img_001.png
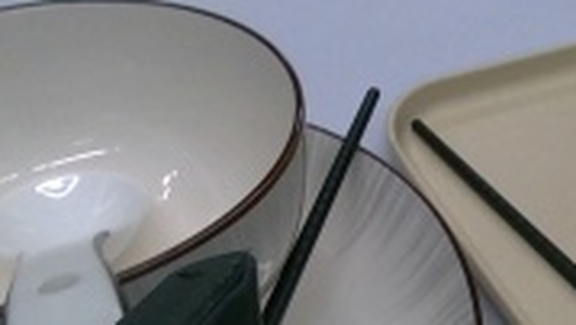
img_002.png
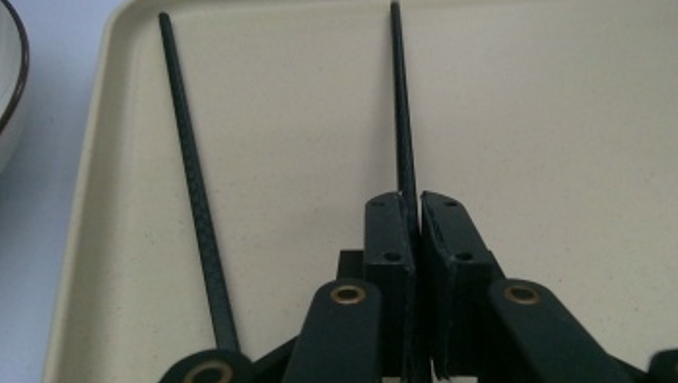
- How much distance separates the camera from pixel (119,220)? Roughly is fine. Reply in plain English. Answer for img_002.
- Relative to the camera, pixel (119,220) sits at a depth of 0.13 m.
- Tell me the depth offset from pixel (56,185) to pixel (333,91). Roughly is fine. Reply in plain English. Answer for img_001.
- The difference in camera distance, pixel (333,91) minus pixel (56,185), is 0.08 m.
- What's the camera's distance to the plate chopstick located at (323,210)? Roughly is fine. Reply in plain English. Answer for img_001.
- Measured from the camera, the plate chopstick located at (323,210) is 0.19 m away.
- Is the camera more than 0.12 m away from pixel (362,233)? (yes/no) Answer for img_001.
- yes
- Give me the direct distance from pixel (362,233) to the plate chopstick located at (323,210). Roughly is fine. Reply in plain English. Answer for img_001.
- In the real scene, pixel (362,233) and the plate chopstick located at (323,210) are separated by 0.03 m, point to point.
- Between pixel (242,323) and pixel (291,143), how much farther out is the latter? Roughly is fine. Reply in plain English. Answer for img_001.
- The range offset of pixel (291,143) beyond pixel (242,323) is 0.07 m.
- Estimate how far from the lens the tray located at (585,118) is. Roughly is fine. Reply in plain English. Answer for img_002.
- The depth of the tray located at (585,118) is 0.16 m.
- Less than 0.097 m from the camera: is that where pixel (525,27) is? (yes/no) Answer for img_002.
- no
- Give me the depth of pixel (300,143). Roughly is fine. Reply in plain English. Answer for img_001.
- The camera depth at pixel (300,143) is 0.16 m.
